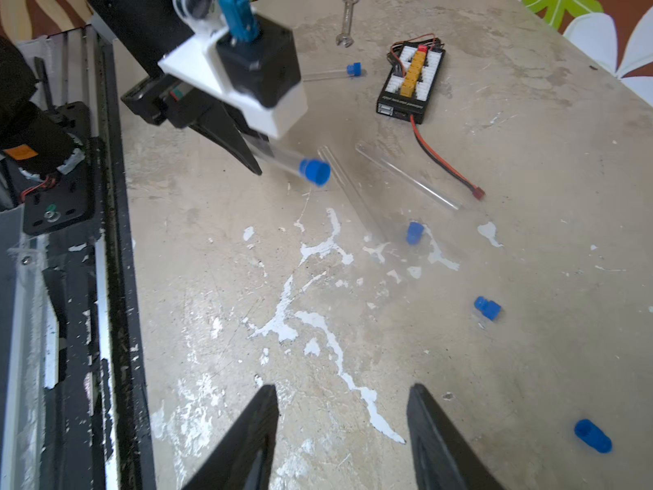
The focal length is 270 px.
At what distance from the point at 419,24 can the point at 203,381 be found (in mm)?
587

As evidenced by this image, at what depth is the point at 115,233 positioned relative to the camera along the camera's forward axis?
337mm

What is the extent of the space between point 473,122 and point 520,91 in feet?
0.326

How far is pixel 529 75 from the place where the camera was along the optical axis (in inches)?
15.74

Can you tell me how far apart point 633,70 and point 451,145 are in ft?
1.030

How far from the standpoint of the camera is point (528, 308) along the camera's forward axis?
26.4 cm

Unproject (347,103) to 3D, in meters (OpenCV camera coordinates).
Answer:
(0.032, -0.192, 0.398)

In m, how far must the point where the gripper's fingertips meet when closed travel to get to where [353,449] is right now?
0.174

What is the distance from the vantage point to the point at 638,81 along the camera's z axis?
378mm

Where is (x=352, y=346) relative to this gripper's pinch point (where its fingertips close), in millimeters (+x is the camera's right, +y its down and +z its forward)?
(20, 41, 167)

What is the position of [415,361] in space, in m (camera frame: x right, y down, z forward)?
(0.084, 0.101, 0.253)

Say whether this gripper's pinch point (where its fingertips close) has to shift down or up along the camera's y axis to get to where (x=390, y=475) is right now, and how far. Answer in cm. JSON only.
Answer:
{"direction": "down", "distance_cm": 12.3}

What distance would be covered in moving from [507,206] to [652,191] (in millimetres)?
179

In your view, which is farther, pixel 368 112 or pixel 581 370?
pixel 368 112

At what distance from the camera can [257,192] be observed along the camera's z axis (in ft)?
1.128

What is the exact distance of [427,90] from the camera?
0.377 metres

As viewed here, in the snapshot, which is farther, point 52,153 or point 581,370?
point 52,153

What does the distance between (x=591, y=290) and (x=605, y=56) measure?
38.5cm

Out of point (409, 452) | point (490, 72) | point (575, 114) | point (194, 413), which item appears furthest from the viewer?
point (490, 72)

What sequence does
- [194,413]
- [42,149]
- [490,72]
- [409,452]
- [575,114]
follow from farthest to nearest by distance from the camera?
[490,72]
[575,114]
[42,149]
[194,413]
[409,452]

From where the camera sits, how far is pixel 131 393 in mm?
266

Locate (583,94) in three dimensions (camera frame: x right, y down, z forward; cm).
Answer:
(37.4, -20.3, 37.8)

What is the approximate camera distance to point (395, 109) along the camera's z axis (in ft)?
1.211

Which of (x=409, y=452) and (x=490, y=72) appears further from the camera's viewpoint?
(x=490, y=72)

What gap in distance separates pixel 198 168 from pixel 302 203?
149 mm

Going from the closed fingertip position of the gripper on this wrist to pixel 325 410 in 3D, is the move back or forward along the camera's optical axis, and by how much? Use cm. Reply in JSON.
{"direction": "forward", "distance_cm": 14.8}

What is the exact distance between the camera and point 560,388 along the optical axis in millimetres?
234
